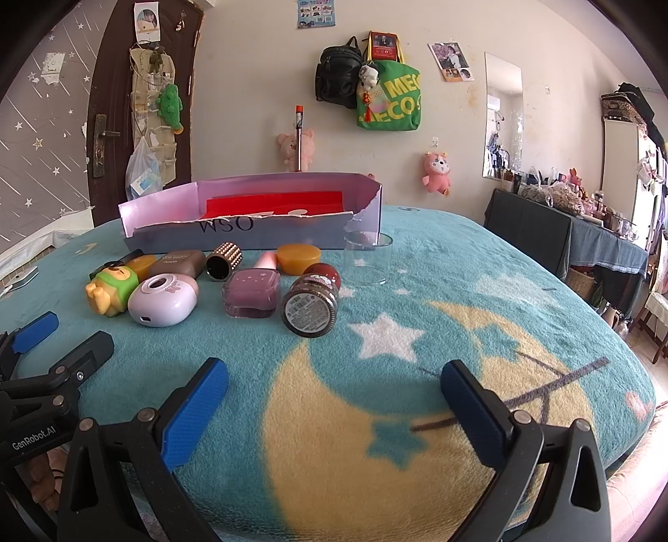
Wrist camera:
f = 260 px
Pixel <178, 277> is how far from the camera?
148 millimeters
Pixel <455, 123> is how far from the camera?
1097 millimeters
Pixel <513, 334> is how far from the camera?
135 millimeters
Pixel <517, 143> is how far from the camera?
1104 millimeters
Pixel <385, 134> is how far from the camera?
1158 millimeters
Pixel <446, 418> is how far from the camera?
90 millimeters
